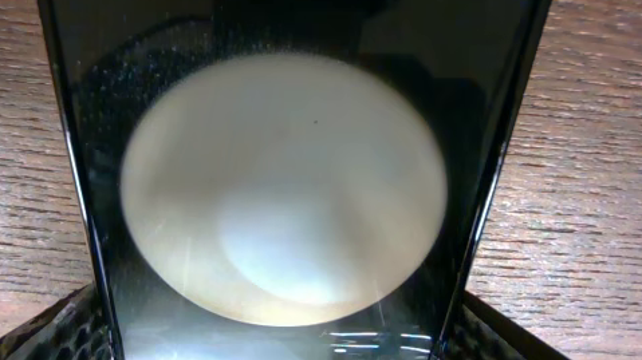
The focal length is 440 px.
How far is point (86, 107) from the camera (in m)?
0.067
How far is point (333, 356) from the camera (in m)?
0.093
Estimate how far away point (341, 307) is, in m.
0.085
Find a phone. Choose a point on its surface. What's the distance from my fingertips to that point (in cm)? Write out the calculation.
Where the fingertips would meet: pixel (280, 311), depth ≈ 9.5 cm
Phone: pixel (396, 0), depth ≈ 5.9 cm
Ahead = object depth - fingertip depth = 5.9 - 9.5 = -3.6 cm
Right of the fingertips ≈ 1.6 cm
Down from the fingertips ≈ -5.5 cm
Distance = √(ahead² + right² + down²) = √((-3.6)² + 1.6² + (-5.5)²) = 6.8 cm
